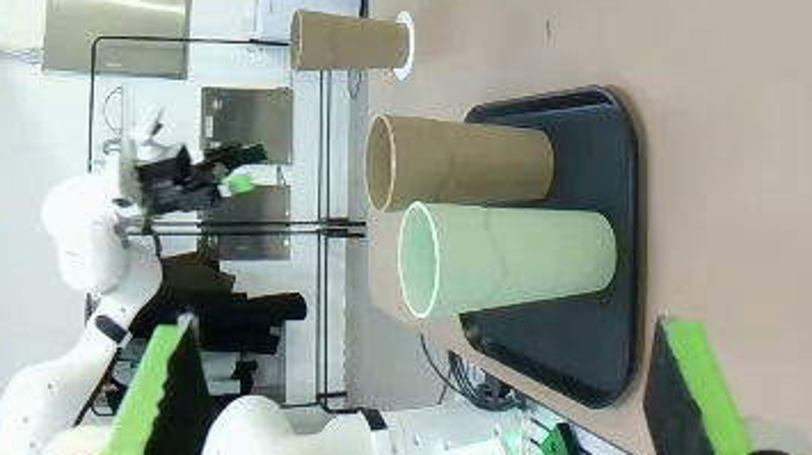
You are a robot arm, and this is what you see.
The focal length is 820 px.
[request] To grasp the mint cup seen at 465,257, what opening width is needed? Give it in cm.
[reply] Something like 7.3 centimetres.
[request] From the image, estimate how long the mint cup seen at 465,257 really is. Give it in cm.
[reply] It measures roughly 17.3 centimetres.
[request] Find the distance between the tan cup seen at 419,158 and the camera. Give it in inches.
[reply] 26.9 inches or so.
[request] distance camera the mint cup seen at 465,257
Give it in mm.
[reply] Roughly 581 millimetres.
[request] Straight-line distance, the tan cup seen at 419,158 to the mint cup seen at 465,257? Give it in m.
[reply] I get 0.124 metres.
